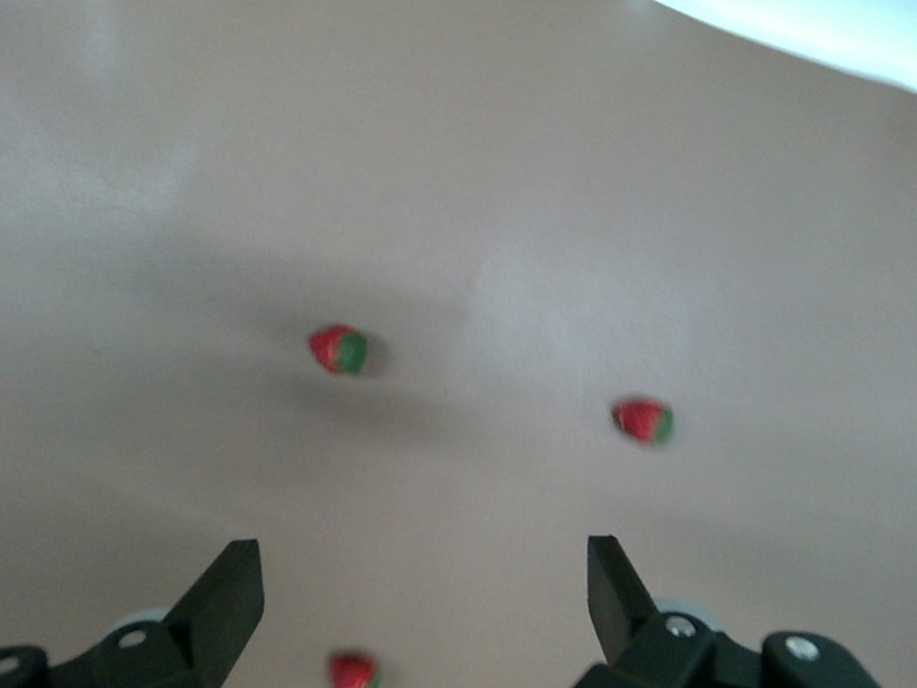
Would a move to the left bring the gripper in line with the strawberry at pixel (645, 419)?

no

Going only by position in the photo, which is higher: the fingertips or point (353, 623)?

the fingertips

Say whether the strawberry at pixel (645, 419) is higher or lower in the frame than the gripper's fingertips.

higher

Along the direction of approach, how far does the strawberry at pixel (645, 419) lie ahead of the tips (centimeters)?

around 19.6 centimeters

